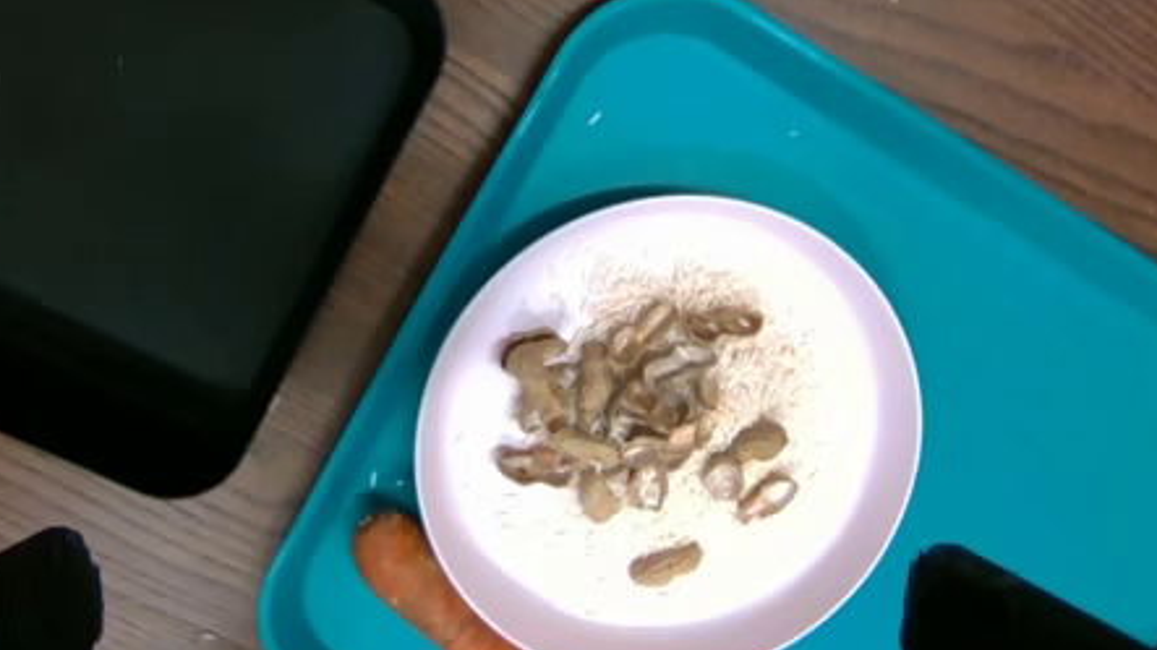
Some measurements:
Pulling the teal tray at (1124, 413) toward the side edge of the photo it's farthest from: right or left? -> left
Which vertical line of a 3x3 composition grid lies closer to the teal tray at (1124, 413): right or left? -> right
